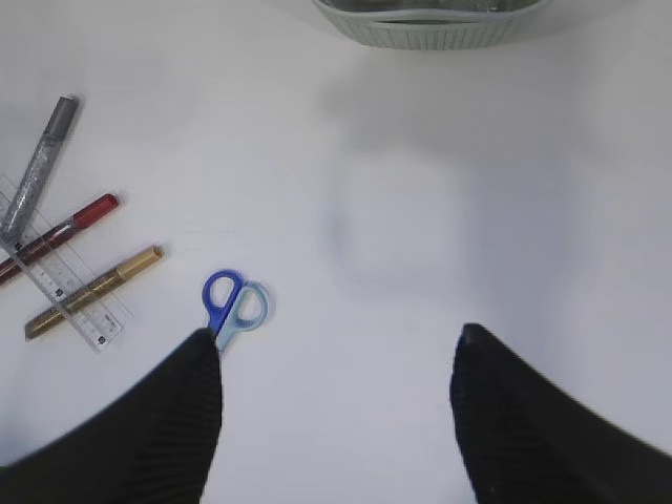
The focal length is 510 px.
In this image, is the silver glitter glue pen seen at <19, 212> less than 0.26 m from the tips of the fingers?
no
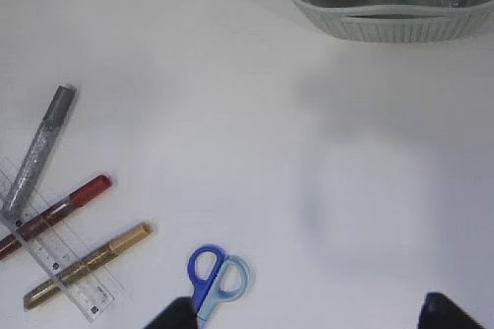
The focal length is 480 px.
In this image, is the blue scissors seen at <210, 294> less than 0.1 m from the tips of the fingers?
no
